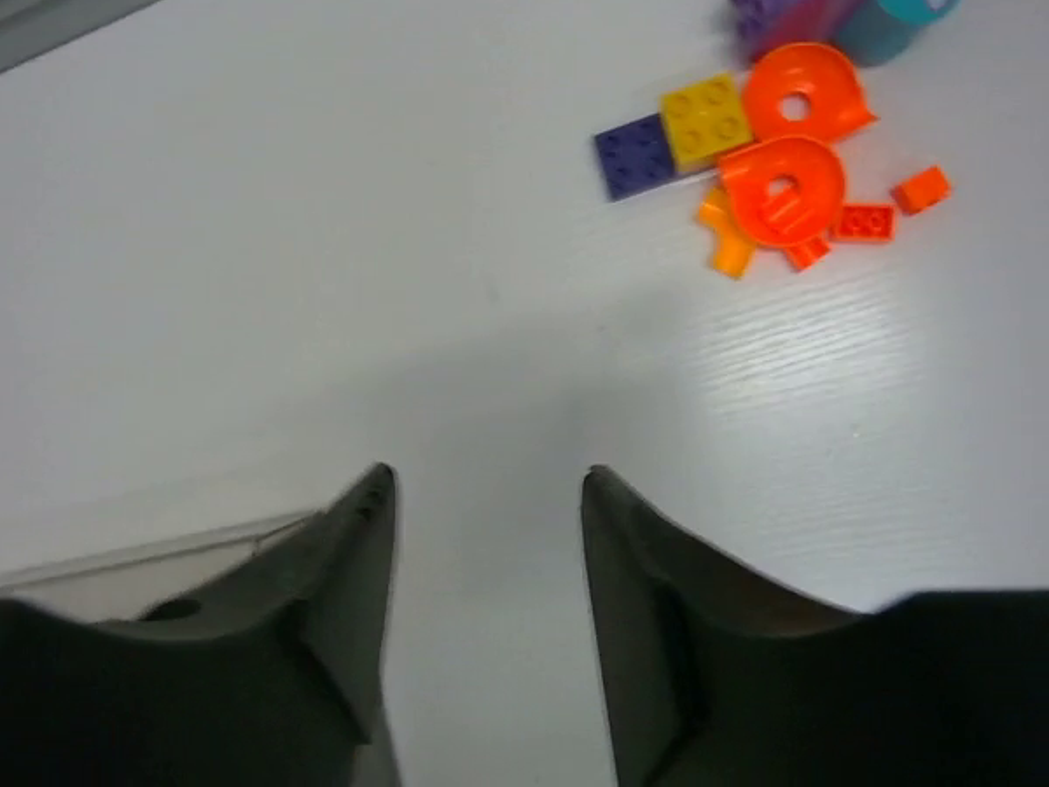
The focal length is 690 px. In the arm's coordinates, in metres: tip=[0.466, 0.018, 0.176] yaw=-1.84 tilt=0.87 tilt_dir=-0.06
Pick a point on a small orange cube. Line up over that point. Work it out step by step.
Small orange cube: pixel (927, 188)
Where the gripper would land: (588, 420)
Error right in the picture ≈ 0.147 m
Error up in the picture ≈ 0.100 m
Picture right, in the arm's axes = (cos(yaw), sin(yaw)) = (cos(-1.84), sin(-1.84)) = (-0.266, -0.964)
Picture up, in the arm's axes = (-sin(yaw), cos(yaw)) = (0.964, -0.266)
Move = error right * picture right + error up * picture up = 0.147 * (-0.266, -0.964) + 0.100 * (0.964, -0.266) = (0.057, -0.168) m
Goal = tip + move = (0.466, 0.018) + (0.057, -0.168) = (0.523, -0.150) m
Length of the move = sqrt(0.057^2 + (-0.168)^2) = 0.177 m
Lined up to begin with (within 0.02 m)? 0.177 >= 0.02, so no
